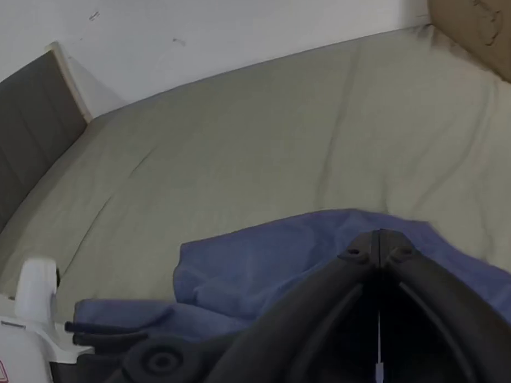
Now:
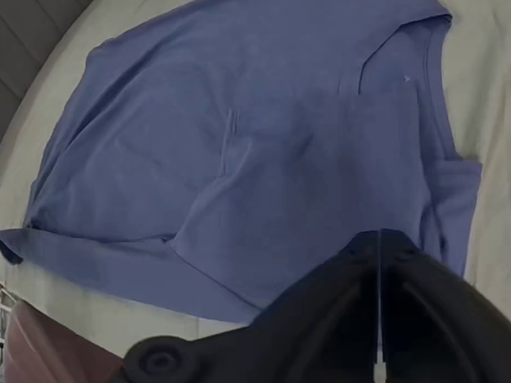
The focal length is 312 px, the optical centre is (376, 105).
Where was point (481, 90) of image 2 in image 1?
hidden
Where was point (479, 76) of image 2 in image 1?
hidden
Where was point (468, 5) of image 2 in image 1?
[459, 216]
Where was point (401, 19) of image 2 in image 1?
hidden
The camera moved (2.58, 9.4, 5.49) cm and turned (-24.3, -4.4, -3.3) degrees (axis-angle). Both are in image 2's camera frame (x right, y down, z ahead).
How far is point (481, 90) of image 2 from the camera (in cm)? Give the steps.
Same point in image 1: hidden, so can't triangulate
Depth by eye: about 25.5 cm
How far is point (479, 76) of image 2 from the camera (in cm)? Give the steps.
Same point in image 1: hidden, so can't triangulate
Depth by eye: about 26.5 cm
